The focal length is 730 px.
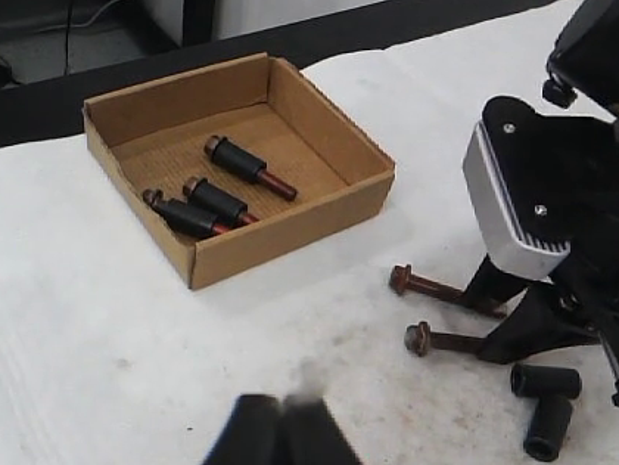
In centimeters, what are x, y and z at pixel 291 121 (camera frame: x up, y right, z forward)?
(8.5, -1.4, 56.0)

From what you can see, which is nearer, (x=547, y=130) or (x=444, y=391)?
(x=547, y=130)

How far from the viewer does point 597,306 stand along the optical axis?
344mm

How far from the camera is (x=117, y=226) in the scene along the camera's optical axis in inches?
18.16

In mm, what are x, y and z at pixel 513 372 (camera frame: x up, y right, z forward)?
(-80, 116, 423)

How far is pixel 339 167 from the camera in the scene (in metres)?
0.529

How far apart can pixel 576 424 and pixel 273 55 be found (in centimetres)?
38.7

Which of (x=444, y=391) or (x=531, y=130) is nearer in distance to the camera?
(x=531, y=130)

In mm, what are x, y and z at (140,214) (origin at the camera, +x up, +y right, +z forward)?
(11, -107, 455)

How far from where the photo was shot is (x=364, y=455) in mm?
379

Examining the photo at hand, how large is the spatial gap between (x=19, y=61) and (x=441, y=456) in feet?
5.413

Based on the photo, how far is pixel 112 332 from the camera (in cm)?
40.4

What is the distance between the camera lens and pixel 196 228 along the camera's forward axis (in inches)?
17.95

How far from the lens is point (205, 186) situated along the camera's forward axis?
0.476 meters

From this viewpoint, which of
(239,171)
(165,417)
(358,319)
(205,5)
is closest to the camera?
(165,417)

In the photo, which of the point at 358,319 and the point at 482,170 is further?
the point at 358,319

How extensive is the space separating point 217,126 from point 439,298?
0.699 ft

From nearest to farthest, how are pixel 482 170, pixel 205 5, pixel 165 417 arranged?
pixel 482 170 → pixel 165 417 → pixel 205 5

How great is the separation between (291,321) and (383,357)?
58 millimetres

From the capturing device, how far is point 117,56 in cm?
182.4

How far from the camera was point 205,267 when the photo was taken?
1.394 ft

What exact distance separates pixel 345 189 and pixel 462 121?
0.189 meters

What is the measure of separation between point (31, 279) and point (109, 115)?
0.134 metres
